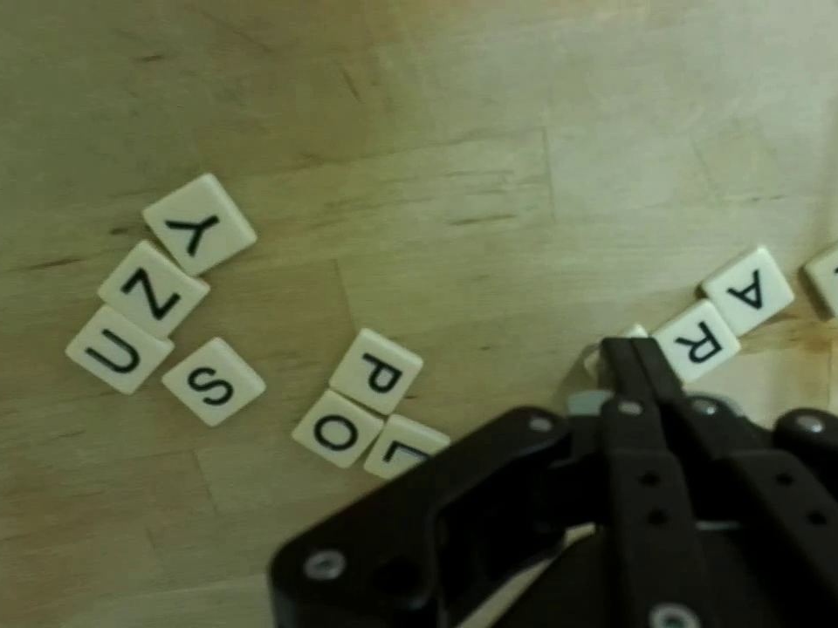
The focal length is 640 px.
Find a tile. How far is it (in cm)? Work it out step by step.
Pixel: (212, 380)
Endpoints: (189, 357), (240, 409)
Span in pixels = sqrt((240 - 189)^2 + (409 - 357)^2) = 73 px
Real span: about 1.9 cm
Depth = focal length * real span / span in pixels = 640 * 1.9 / 73 = 16.7 cm
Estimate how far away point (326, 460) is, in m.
0.183
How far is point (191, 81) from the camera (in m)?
0.143
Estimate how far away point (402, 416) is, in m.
0.179
